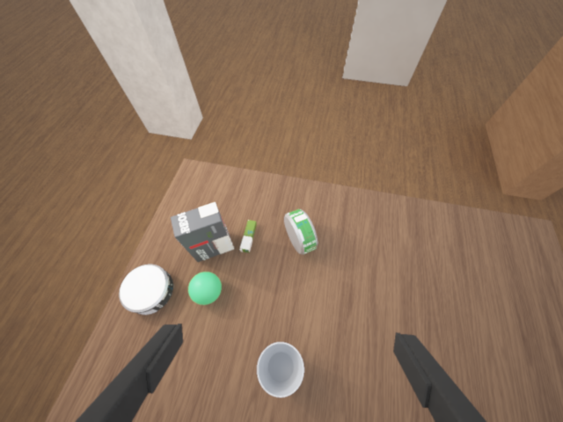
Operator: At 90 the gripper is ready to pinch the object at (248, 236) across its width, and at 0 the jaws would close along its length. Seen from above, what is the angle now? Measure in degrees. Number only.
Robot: 82
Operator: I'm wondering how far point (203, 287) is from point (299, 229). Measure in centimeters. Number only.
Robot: 19.2
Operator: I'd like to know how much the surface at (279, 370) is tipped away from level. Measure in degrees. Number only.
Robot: 0
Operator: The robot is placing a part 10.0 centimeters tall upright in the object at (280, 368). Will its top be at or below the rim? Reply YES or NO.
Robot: NO
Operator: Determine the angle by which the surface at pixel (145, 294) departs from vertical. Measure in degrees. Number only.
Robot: 90
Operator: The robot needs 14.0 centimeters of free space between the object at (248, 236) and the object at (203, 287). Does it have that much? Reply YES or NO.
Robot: NO
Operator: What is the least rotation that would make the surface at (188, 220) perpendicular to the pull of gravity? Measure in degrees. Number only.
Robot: 0
